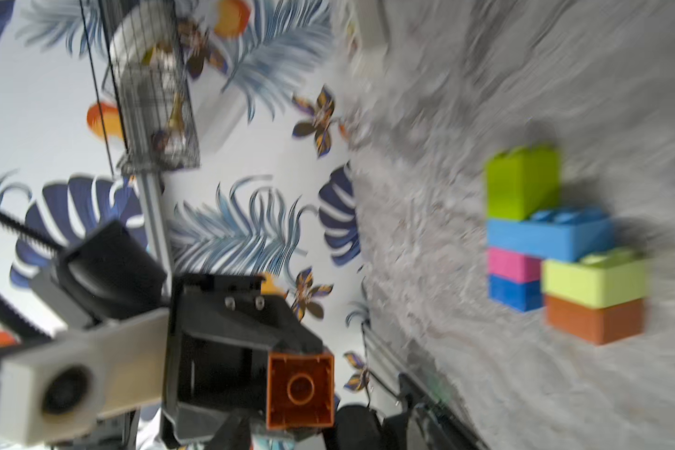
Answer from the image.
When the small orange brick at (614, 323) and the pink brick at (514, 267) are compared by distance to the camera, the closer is the small orange brick.
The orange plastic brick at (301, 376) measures 3.0 cm across.
